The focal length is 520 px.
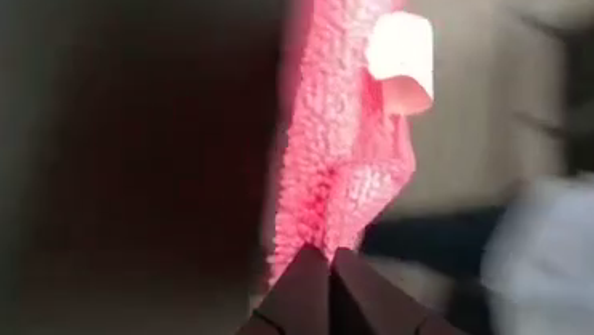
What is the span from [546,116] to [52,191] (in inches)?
53.69

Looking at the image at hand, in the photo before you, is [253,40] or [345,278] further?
[253,40]

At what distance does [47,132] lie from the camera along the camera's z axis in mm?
270

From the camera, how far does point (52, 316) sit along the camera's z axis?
0.833 ft

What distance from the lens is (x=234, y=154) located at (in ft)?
1.113

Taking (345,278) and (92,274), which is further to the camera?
(92,274)

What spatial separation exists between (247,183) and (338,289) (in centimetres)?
25.7

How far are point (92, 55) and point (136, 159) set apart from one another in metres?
0.064

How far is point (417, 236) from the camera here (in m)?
1.026

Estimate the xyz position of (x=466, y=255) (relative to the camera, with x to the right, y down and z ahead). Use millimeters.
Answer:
(305, 159, 940)

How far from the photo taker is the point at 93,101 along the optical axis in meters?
0.288

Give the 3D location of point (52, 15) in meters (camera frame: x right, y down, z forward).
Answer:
(-0.135, -0.084, 0.283)

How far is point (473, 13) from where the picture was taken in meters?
1.476

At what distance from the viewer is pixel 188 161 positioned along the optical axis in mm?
317

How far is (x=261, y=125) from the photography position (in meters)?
0.357

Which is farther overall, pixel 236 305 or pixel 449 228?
pixel 449 228

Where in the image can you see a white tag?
(399, 60)

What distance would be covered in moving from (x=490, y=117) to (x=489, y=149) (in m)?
0.091
